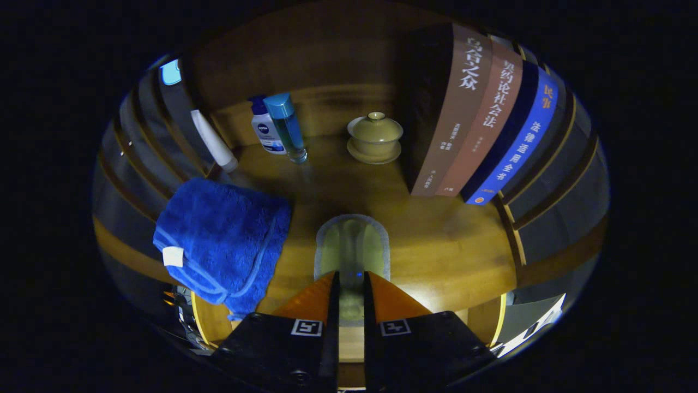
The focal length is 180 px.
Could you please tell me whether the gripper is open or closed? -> The gripper looks slightly open, with a narrow gap between its two jaws.
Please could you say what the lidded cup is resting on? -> A small saucer on the wooden surface.
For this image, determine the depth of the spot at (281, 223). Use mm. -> Approx. 207mm
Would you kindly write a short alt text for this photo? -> Fisheye view from a gripper facing a wooden surface with a folded cloth, toiletries, a lidded cup and upright books.
